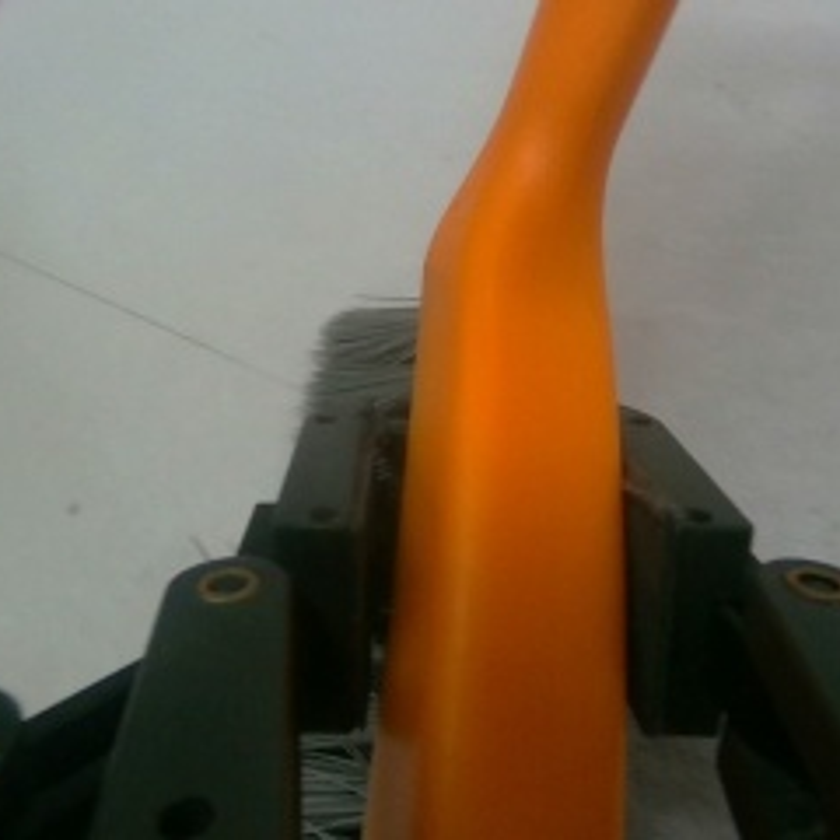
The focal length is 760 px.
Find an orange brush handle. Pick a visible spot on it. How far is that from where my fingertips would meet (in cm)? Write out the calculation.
Where the fingertips would meet: pixel (467, 477), depth ~ 11.2 cm
Orange brush handle: pixel (498, 761), depth ~ 7.1 cm
Ahead = object depth - fingertip depth = 7.1 - 11.2 = -4.1 cm
Right of the fingertips ~ 0.0 cm
Down from the fingertips ~ 2.3 cm
Distance = sqrt(ahead**2 + right**2 + down**2) = sqrt((-4.1)**2 + 0.0**2 + 2.3**2) = 4.7 cm
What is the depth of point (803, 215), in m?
0.129
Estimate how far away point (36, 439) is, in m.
0.188
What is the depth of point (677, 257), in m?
0.136
